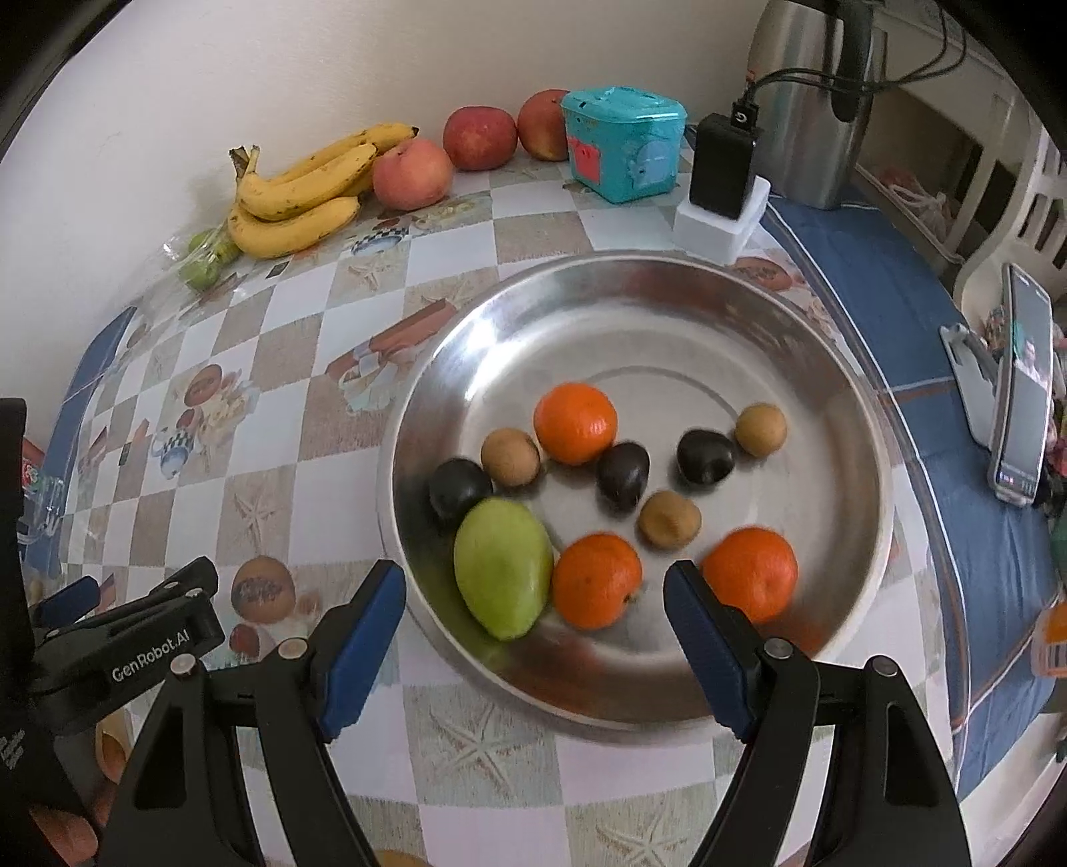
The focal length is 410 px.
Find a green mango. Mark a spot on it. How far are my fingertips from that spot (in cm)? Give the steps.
Where the fingertips would meet: pixel (535, 571), depth ≈ 12.9 cm
Green mango: pixel (501, 555), depth ≈ 14.4 cm
Ahead = object depth - fingertip depth = 14.4 - 12.9 = 1.5 cm
Right of the fingertips ≈ -1.2 cm
Down from the fingertips ≈ -0.2 cm
Straight-line distance = sqrt(ahead^2 + right^2 + down^2) = sqrt(1.5^2 + (-1.2)^2 + (-0.2)^2) = 1.9 cm
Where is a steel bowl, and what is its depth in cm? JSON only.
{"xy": [683, 344], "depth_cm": 20.8}
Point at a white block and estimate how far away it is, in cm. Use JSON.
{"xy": [717, 239], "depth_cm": 22.4}
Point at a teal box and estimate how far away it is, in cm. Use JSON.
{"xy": [624, 133], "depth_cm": 21.4}
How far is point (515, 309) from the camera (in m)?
0.20
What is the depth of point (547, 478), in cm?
19.0
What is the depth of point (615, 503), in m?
0.17
